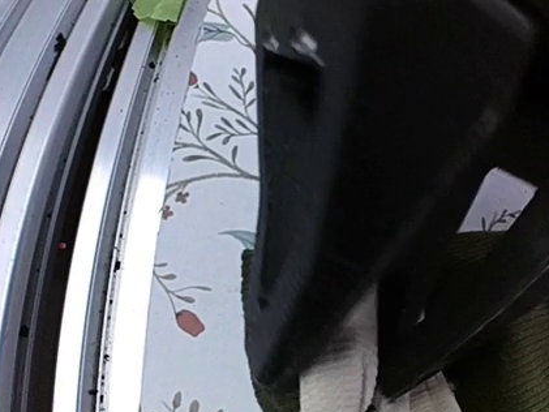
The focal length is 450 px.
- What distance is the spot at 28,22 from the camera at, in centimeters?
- Approximately 16.4 centimeters.
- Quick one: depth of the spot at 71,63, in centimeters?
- Approximately 15.6 centimeters.
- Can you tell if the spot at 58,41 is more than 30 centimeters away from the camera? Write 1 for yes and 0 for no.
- 0
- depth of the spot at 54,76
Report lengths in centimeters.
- Approximately 15.2 centimeters.
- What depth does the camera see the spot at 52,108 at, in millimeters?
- Approximately 146 millimeters.
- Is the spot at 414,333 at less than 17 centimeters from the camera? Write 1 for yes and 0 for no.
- 1
